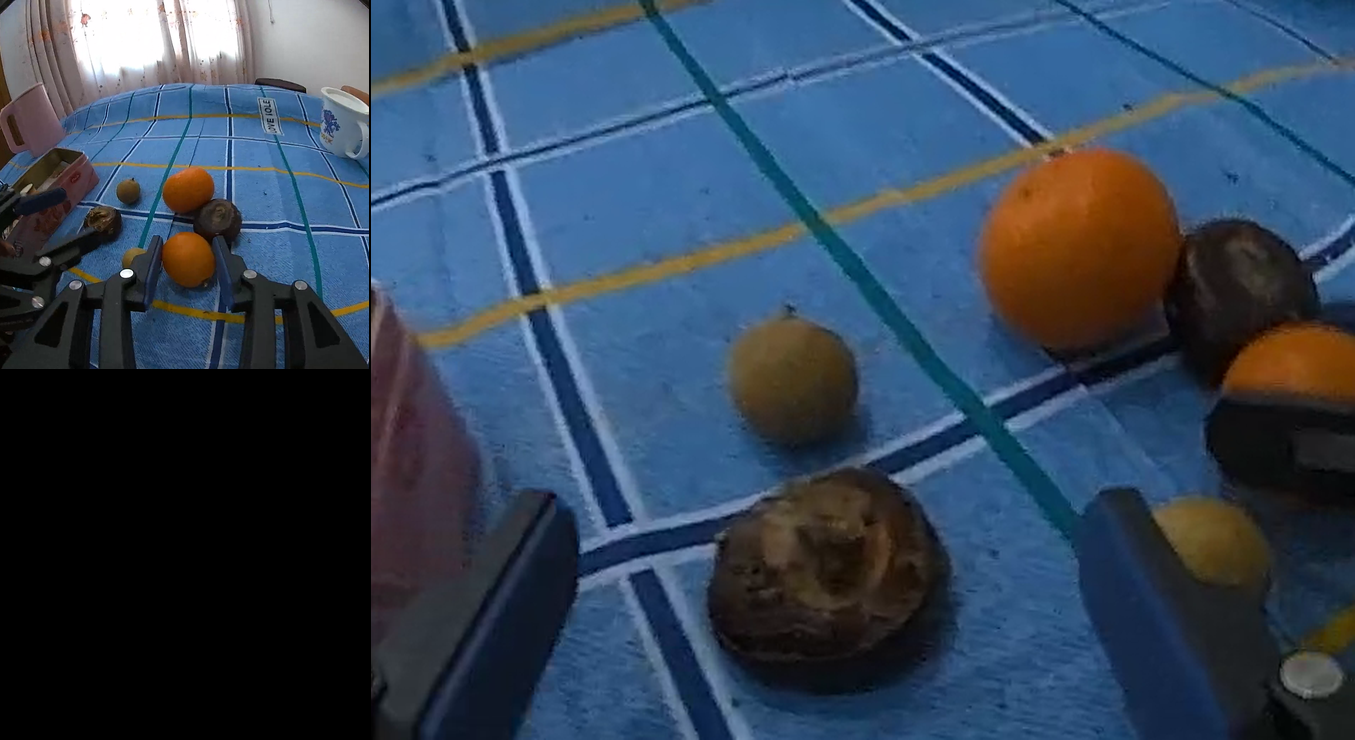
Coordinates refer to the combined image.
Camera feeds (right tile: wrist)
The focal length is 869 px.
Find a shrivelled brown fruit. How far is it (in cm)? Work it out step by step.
Position in the image: (828, 577)
Opposite edges: (712, 629), (934, 528)
Span in pixels = sqrt((934 - 712)^2 + (629 - 528)^2) = 244 px
Actual span ≈ 4.1 cm
Distance from the camera = focal length * actual span / span in pixels = 869 * 4.1 / 244 = 14.6 cm
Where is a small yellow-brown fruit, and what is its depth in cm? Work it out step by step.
Position in the image: (793, 374)
Opposite edges: (766, 317), (824, 449)
Span in pixels = sqrt((824 - 766)^2 + (449 - 317)^2) = 144 px
Actual span ≈ 2.9 cm
Distance from the camera = focal length * actual span / span in pixels = 869 * 2.9 / 144 = 17.5 cm
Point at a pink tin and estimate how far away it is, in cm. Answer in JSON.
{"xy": [400, 432], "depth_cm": 14.2}
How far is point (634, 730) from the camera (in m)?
0.131
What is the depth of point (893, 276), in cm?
21.5
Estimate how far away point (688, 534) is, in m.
0.161
